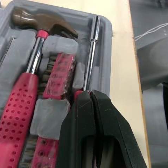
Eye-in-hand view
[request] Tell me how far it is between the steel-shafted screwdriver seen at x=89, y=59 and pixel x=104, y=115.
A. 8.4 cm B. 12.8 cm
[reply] A
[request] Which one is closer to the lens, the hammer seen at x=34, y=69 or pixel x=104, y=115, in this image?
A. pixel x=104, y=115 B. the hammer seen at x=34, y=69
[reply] A
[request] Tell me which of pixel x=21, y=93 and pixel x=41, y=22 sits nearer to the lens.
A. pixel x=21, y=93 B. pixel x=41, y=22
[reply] A
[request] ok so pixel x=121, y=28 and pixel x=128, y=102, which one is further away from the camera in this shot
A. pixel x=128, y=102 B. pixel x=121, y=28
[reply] B
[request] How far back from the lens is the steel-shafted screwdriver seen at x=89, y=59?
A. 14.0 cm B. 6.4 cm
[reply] A
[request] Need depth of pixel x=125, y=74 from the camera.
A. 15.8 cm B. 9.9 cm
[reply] A
